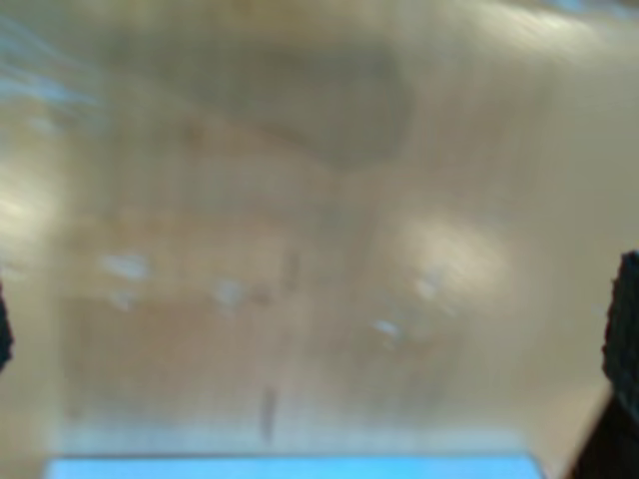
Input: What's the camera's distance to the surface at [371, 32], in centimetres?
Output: approx. 10.8 cm
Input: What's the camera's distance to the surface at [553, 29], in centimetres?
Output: approx. 11.2 cm
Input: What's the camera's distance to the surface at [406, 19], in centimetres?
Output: approx. 10.8 cm
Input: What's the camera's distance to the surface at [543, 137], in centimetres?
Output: approx. 12.4 cm
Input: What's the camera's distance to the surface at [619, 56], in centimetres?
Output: approx. 11.7 cm
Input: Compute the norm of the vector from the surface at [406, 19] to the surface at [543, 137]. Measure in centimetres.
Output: approx. 3.9 cm
